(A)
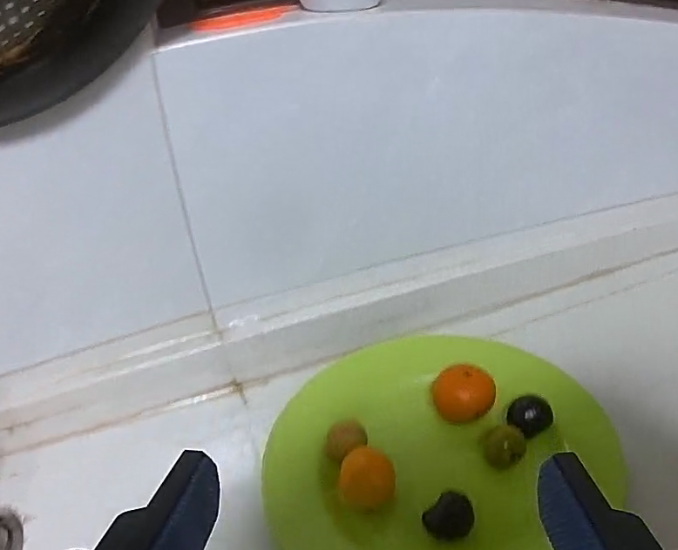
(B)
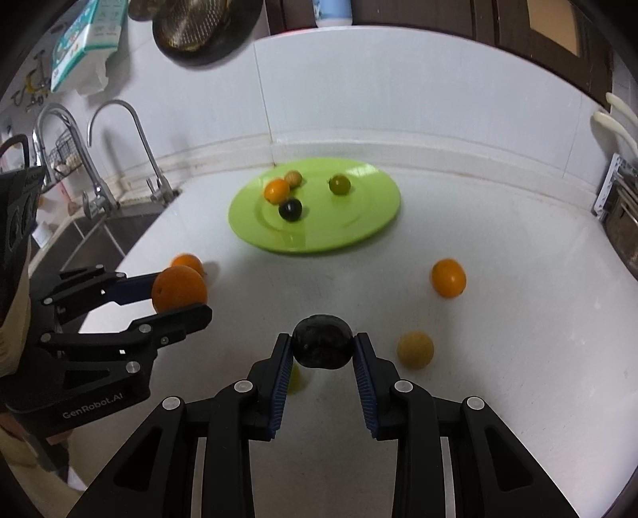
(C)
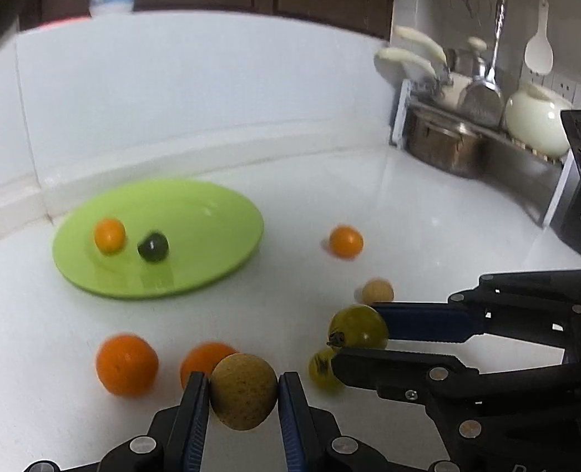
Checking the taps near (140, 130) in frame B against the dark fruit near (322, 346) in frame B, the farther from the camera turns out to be the taps.
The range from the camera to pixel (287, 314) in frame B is 8.2 inches.
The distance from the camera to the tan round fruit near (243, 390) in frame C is 4.1 inches.
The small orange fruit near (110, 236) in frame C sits 11.4 inches from the camera.
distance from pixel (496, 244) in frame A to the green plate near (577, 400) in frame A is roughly 6.0 inches
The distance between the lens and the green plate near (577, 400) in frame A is 12.7 inches.
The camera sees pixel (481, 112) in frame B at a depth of 10.6 inches.
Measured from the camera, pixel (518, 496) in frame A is 11.1 inches away.
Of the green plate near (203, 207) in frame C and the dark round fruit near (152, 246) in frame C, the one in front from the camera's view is the dark round fruit.
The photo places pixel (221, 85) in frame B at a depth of 12.3 inches.
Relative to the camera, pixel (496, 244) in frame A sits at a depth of 16.7 inches.
